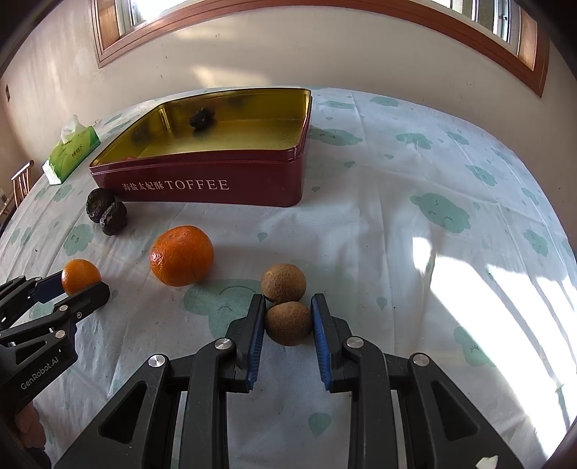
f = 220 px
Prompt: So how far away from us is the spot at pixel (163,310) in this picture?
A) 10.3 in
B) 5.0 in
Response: B) 5.0 in

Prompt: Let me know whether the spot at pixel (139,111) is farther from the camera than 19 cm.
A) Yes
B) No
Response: A) Yes

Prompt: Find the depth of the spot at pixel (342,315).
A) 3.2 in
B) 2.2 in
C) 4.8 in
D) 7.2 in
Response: C) 4.8 in

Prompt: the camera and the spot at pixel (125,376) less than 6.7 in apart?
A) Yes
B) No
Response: A) Yes

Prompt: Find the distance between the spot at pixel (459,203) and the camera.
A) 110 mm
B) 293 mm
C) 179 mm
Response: C) 179 mm

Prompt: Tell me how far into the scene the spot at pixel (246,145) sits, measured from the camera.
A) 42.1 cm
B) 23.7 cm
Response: B) 23.7 cm

